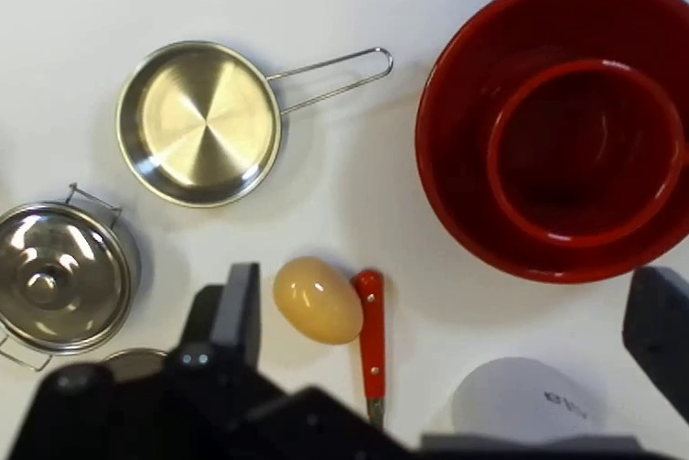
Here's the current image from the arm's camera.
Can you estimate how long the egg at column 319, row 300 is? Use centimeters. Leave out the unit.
6.3
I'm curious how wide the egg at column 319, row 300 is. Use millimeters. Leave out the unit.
43
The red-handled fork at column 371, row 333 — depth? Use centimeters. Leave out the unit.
43.5
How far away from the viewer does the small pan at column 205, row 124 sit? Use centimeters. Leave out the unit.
41.2
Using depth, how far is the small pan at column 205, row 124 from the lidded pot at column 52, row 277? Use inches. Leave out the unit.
5.3
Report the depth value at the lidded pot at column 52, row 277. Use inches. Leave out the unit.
16.3
